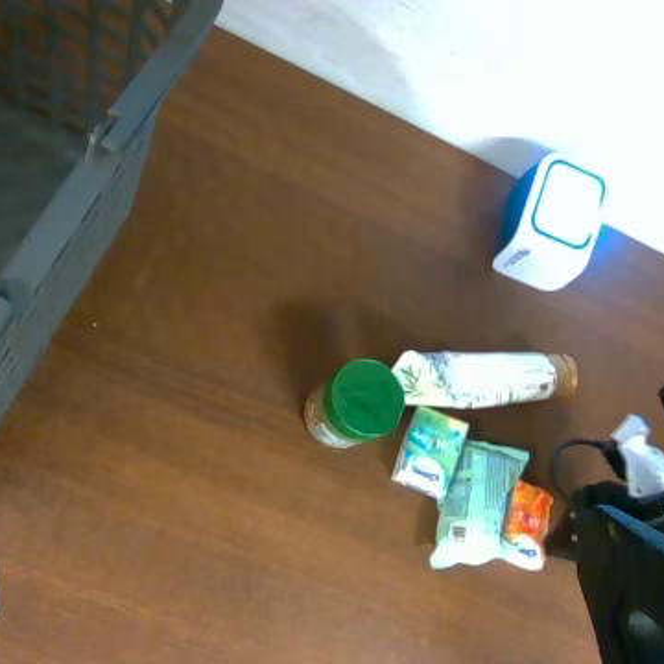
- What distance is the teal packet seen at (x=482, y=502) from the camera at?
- about 0.545 m
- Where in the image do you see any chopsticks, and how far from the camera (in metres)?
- not in this picture
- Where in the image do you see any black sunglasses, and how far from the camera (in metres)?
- not in frame
